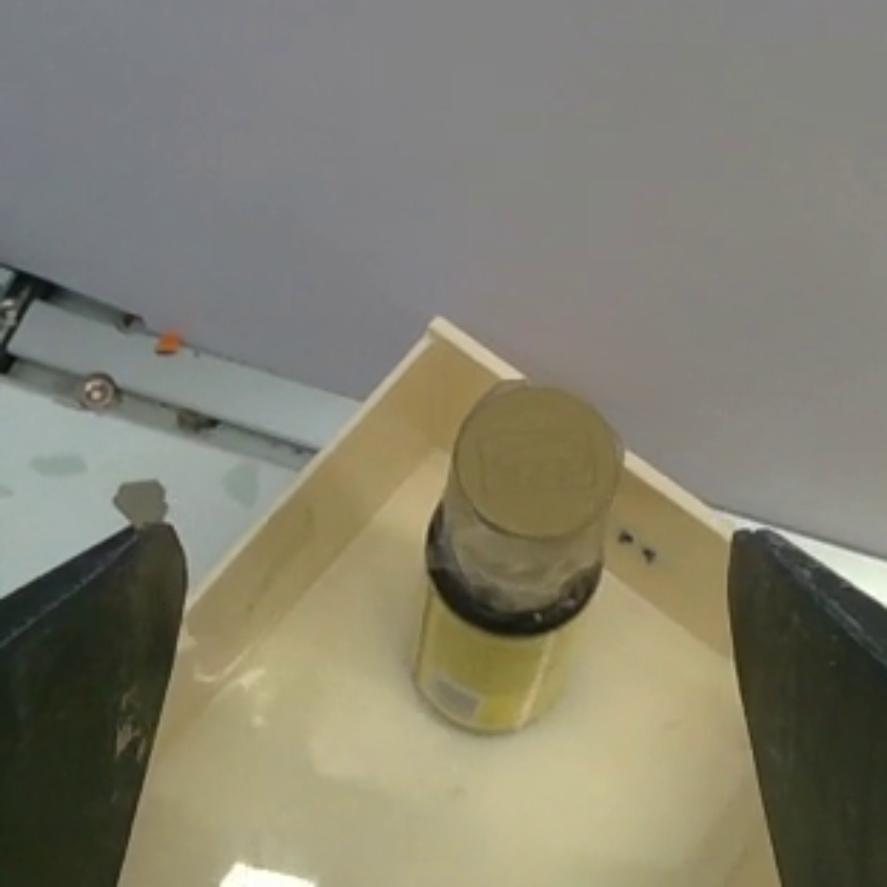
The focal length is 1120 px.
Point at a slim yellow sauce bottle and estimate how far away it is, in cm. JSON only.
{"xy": [517, 526], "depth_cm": 18.3}
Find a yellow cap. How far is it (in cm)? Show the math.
Position in the image: (537, 460)
Edges: (454, 460), (620, 460)
Span in the image = 620 − 454 = 166 px
Real span ≈ 2.8 cm
Depth = focal length × real span ÷ span in the image = 1120 × 2.8 ÷ 166 = 18.9 cm
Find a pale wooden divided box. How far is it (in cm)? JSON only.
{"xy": [355, 868], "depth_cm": 29.5}
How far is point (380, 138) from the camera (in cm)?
25.4
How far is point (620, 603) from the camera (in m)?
0.331
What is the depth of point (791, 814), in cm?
11.8
